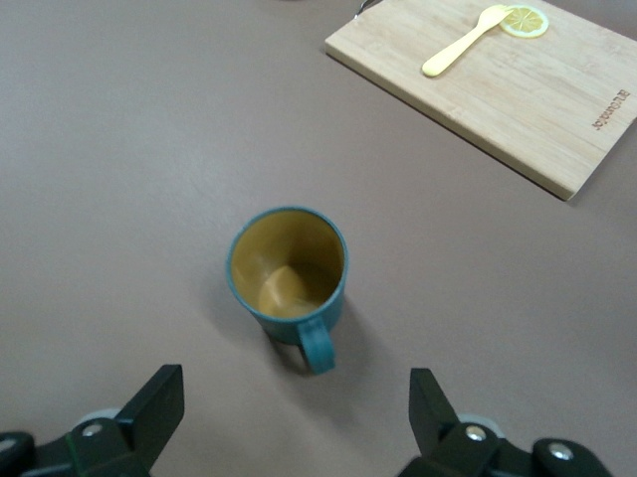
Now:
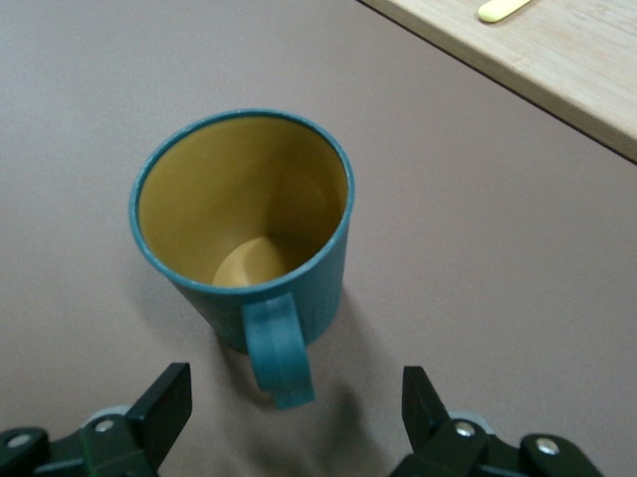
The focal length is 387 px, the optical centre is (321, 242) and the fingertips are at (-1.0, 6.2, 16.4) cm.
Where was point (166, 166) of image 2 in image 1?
[240, 244]
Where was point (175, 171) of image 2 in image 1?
[243, 245]
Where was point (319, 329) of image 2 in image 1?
[332, 324]
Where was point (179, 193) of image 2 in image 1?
[245, 256]
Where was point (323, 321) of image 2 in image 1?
[335, 319]
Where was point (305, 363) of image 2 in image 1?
[332, 351]
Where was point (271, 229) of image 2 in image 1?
[291, 260]
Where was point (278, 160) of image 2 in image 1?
[296, 228]
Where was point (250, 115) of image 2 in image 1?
[282, 210]
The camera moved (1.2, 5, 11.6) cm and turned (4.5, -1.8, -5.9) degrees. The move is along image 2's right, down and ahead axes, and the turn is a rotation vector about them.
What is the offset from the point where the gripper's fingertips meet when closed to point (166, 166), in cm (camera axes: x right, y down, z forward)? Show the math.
Match in image 1: (240, 244)
Lens distortion: small
Without the rotation = (240, 244) rotated by (-4.5, 1.8, 5.9) degrees = (251, 267)
Parallax in y = 267 - 166 = 101 px
Pixels from centre = 267 - 242 = 25 px
Depth = (focal length × move down - pixels from centre × move ahead) / parallax = (387 × 5 - 25 × 11.6) / 101 = (1935 - 290) / 101 = 1645 / 101 = 16.3 cm
Right of the camera = (x - centre x) × depth / focal length = (166 - 321) × 16.3 / 387 = -6.5 cm
Down from the camera = (y - centre y) × depth / focal length = (166 - 242) × 16.3 / 387 = -3.2 cm
From the fingertips = (right, down, depth) - fingertips = (-6.5, -3.2, 16.3) - (-1.0, 6.2, 16.4) = (-5.5, -9.4, -0.1) cm
Would closing now pinch that exact spot? no
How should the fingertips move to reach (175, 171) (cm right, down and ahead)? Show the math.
Match in image 1: (243, 245)
Lens distortion: small
Without the rotation = (243, 245) rotated by (-4.5, 1.8, 5.9) degrees = (254, 268)
Parallax in y = 268 - 171 = 97 px
Pixels from centre = 268 - 242 = 26 px
Depth = (focal length × move down - pixels from centre × move ahead) / parallax = (387 × 5 - 26 × 11.6) / 97 = (1935 - 301.6) / 97 = 1633.4 / 97 = 16.8 cm
Right of the camera = (x - centre x) × depth / focal length = (175 - 321) × 16.8 / 387 = -6.3 cm
Down from the camera = (y - centre y) × depth / focal length = (171 - 242) × 16.8 / 387 = -3.1 cm
From the fingertips = (right, down, depth) - fingertips = (-6.3, -3.1, 16.8) - (-1.0, 6.2, 16.4) = (-5.3, -9.3, 0.4) cm
Would closing now pinch that exact spot? no
